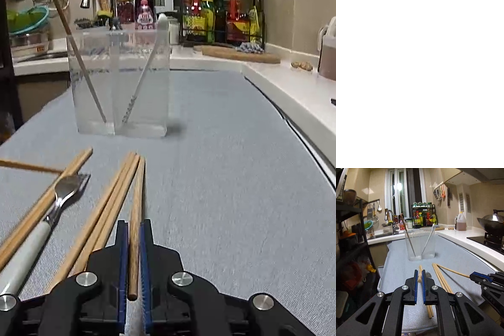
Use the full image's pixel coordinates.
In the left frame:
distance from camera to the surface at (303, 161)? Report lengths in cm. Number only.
33.1
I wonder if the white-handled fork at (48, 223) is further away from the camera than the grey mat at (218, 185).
no
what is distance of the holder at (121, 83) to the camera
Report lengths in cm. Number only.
35.3
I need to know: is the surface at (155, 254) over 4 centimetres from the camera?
yes
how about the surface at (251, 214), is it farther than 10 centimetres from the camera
yes
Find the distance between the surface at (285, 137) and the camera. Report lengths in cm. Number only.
39.3
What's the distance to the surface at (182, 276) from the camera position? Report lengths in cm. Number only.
8.2
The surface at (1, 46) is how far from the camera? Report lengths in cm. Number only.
70.7
